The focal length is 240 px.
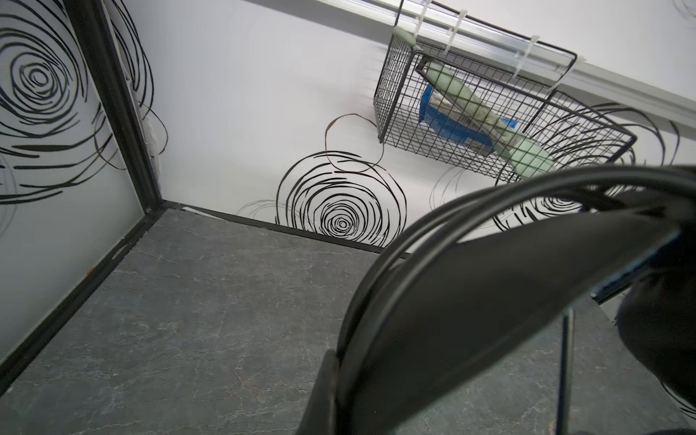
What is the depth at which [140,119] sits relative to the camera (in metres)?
0.472

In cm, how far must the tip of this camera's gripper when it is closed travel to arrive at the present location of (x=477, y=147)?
33.2

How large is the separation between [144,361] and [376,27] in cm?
55.7

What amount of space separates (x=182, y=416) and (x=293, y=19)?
1.753 ft

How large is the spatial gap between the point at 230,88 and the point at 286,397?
47.9 cm

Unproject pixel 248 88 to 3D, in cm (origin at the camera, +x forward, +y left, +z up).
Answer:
(43.1, 17.2, 22.0)

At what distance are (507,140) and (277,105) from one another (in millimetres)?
372

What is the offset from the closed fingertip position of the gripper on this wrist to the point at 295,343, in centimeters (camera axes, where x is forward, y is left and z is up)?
(30.5, 8.2, -13.6)

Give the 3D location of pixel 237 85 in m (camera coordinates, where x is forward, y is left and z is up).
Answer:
(0.429, 0.192, 0.224)

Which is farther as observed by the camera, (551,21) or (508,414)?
(508,414)

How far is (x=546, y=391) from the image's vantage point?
0.447 meters

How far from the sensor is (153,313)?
379 millimetres

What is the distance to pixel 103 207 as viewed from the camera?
44.3 centimetres

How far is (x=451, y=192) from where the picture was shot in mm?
541

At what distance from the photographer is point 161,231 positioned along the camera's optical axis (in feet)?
1.589

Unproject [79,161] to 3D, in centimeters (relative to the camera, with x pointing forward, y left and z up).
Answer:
(38.9, 42.8, 8.9)

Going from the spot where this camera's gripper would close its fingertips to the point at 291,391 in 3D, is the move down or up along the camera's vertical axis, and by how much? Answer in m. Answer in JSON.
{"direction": "down", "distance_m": 0.180}

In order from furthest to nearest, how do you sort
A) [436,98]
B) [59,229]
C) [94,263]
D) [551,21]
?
1. [94,263]
2. [59,229]
3. [551,21]
4. [436,98]

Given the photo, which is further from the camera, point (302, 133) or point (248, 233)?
point (248, 233)

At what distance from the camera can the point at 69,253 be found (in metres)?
0.395

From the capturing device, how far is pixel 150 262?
1.425 ft

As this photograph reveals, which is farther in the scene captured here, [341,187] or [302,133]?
[341,187]

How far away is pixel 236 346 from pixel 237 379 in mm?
45

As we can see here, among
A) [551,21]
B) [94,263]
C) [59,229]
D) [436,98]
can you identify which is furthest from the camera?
[94,263]

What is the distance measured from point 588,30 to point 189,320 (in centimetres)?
71.8

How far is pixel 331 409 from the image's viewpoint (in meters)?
0.067

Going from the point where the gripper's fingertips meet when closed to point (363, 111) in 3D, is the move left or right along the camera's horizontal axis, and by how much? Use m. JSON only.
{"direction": "right", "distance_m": 0.033}
